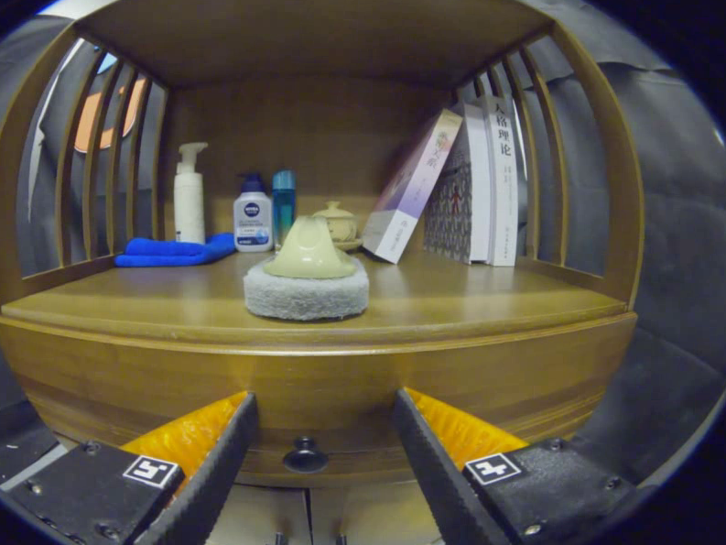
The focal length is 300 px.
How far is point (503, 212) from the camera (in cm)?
30.5
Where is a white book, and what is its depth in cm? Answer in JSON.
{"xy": [499, 118], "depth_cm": 27.2}
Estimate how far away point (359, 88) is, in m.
0.41
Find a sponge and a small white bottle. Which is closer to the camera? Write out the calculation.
Sponge: at (303, 299), depth ≈ 15.3 cm
Small white bottle: at (254, 205), depth ≈ 42.0 cm
Comparison: 15.3 < 42.0
Closer: sponge
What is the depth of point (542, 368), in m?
0.14
